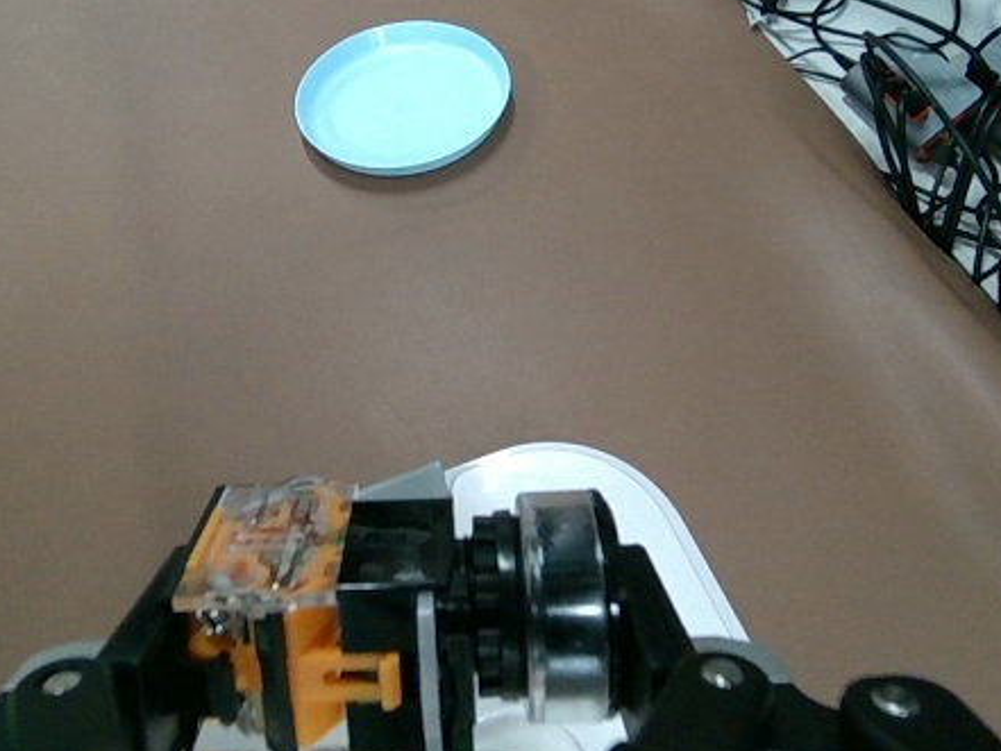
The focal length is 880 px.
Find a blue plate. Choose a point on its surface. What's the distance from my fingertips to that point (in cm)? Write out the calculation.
Where the fingertips would meet: pixel (410, 577), depth ≈ 16.4 cm
Blue plate: pixel (405, 98), depth ≈ 77.9 cm
Forward = object depth - fingertip depth = 77.9 - 16.4 = 61.5 cm
Right of the fingertips ≈ -4.5 cm
Down from the fingertips ≈ -20.1 cm
Distance = √(forward² + right² + down²) = √(61.5² + (-4.5)² + (-20.1)²) = 64.9 cm
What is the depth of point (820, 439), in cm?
54.8
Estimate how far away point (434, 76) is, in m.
0.792
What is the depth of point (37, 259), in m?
0.708
